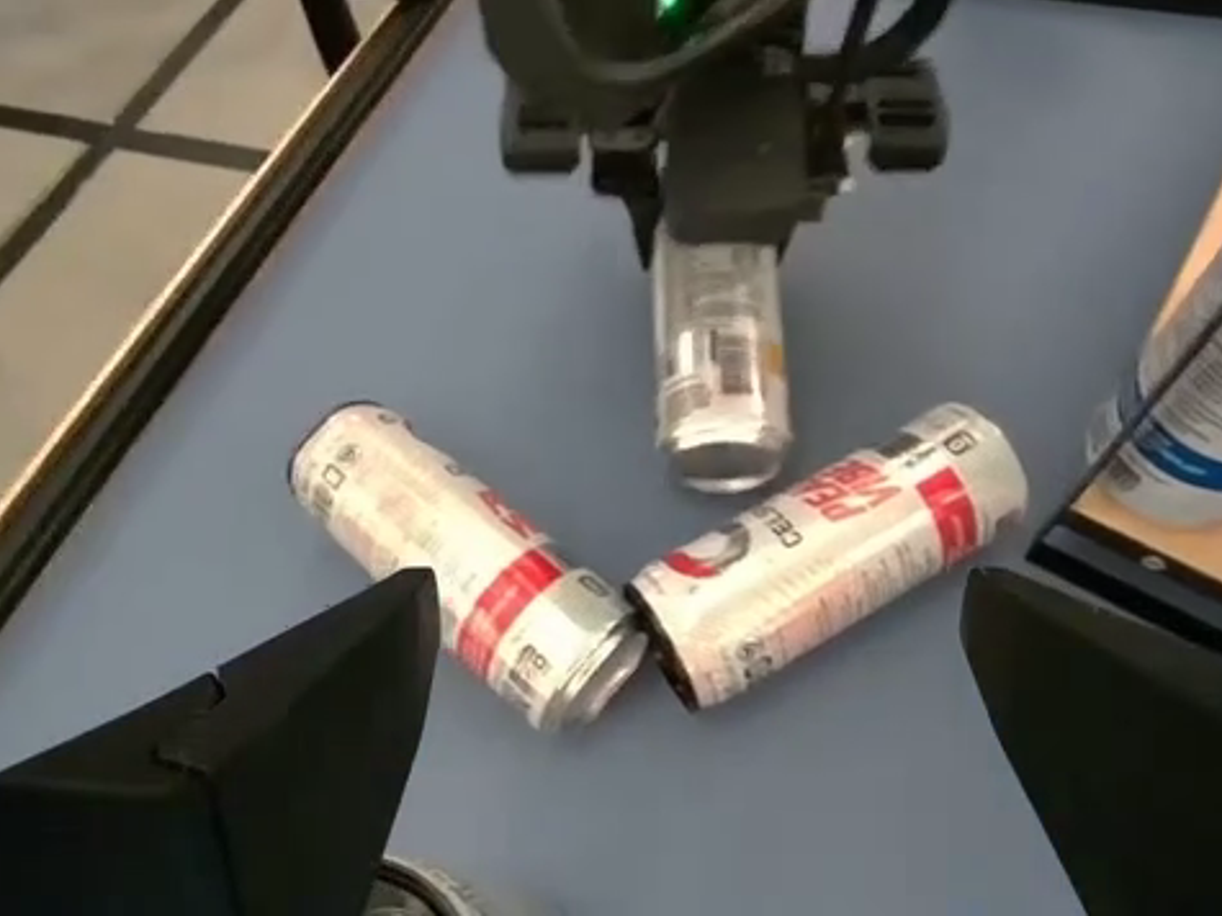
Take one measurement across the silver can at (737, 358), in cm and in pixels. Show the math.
True size ≈ 5.3 cm
Edge pixels: (657, 361), (783, 357)
Size in the image = √((783 - 657)² + (361 - 357)²) = 126 px
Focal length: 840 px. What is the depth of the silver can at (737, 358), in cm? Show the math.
Depth = focal length · true size / size in the image = 840 · 5.3 / 126 = 35.3 cm
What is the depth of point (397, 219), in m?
0.485
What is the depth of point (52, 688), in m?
0.345
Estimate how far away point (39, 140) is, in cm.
179.5
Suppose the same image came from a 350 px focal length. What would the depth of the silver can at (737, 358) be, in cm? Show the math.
Depth = focal length · true size / size in the image = 350 · 5.3 / 126 = 14.7 cm
